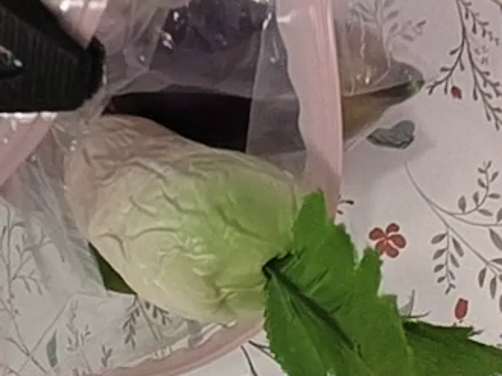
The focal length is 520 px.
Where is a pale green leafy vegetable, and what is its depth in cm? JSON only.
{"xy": [189, 219], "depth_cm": 12.5}
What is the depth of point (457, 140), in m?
0.215
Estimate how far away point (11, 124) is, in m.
0.123
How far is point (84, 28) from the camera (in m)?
0.106
